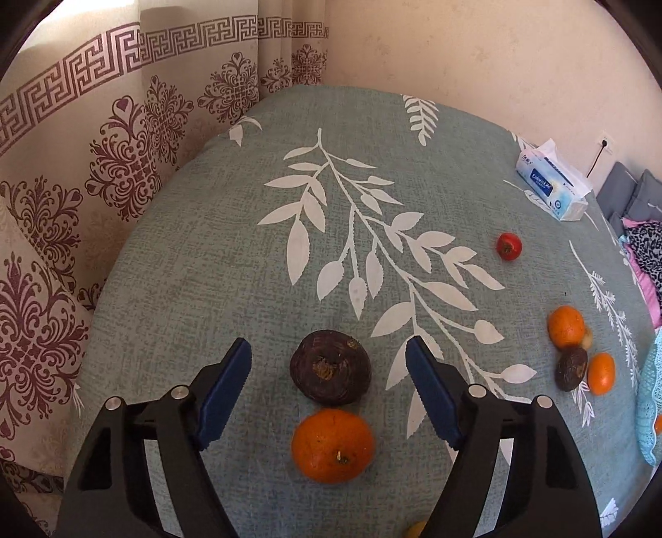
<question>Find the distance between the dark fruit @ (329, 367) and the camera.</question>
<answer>11.9 centimeters.</answer>
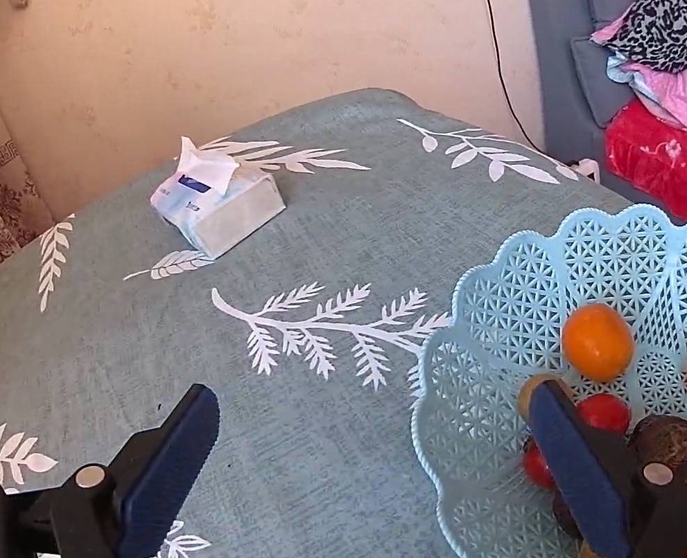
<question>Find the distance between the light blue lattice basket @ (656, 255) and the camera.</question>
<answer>19.4 centimeters.</answer>
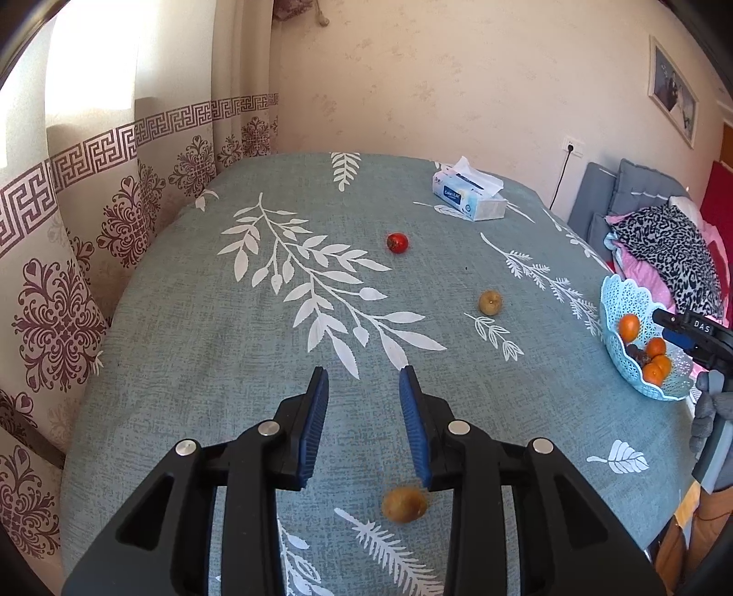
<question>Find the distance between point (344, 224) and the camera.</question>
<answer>38.8 centimeters.</answer>
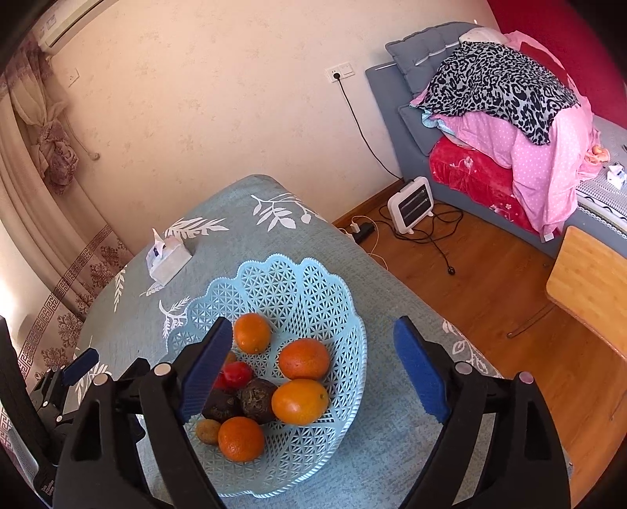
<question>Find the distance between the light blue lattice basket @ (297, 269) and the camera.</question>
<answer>21.7 centimeters.</answer>
